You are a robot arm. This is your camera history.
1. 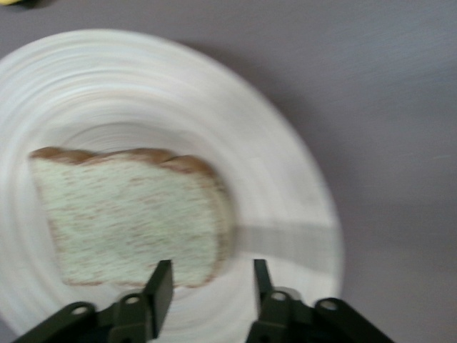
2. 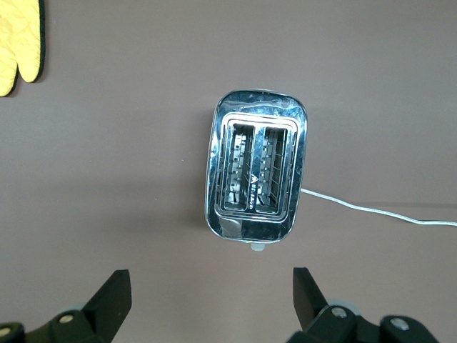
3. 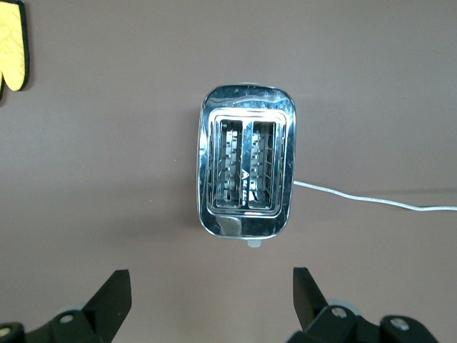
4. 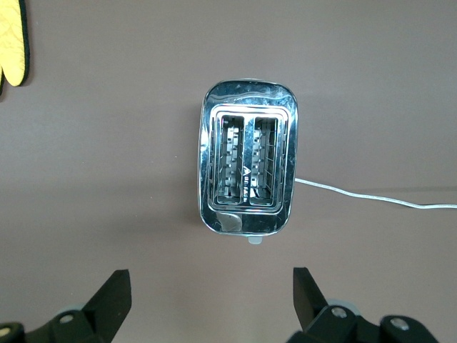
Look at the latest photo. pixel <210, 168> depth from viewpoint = 0.44 metres
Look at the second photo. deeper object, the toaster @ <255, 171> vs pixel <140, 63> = pixel <140, 63>
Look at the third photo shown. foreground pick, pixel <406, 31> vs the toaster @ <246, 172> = the toaster @ <246, 172>
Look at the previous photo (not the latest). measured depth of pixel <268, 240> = 0.64 metres
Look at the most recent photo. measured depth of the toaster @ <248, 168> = 0.45 metres
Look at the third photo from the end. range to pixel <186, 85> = 0.61 metres
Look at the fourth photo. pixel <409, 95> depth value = 0.60 metres
